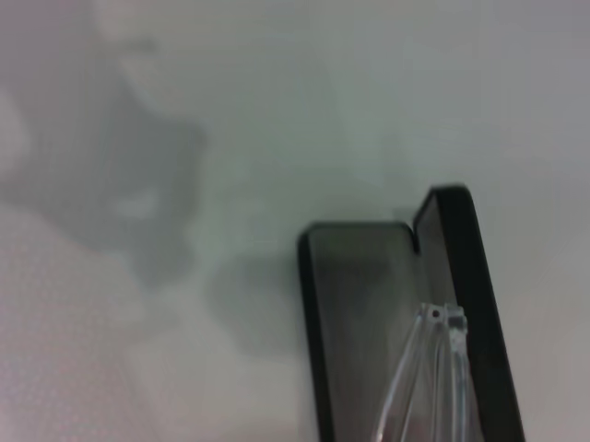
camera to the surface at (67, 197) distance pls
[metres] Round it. 0.27 metres.
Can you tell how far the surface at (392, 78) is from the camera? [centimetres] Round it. 36 centimetres.
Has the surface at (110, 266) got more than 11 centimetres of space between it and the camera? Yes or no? Yes.
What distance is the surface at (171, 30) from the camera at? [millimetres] 320 millimetres.
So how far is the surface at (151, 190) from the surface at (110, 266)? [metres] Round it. 0.04 metres.
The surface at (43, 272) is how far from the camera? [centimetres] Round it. 25 centimetres.
